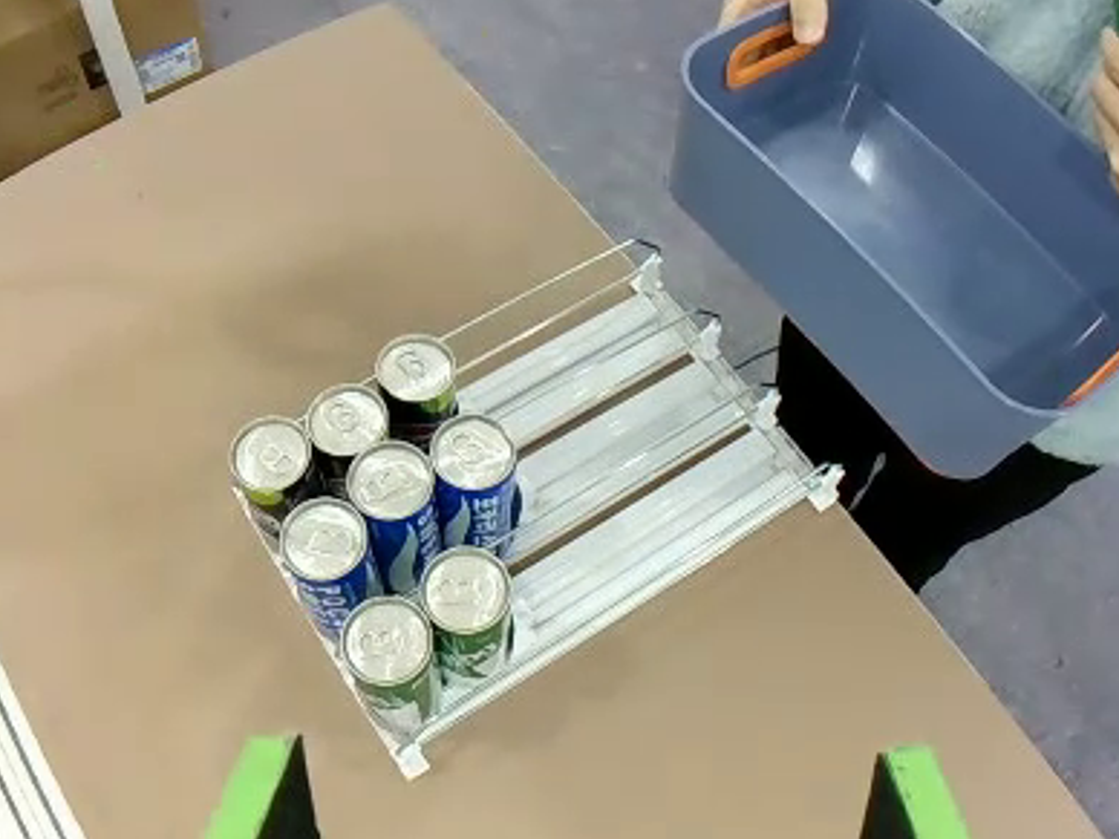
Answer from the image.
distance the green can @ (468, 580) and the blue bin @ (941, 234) 38.5 centimetres
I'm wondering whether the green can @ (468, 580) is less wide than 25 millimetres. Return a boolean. false
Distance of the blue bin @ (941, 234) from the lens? 65.6 centimetres
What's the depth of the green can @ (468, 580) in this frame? 58.4 centimetres
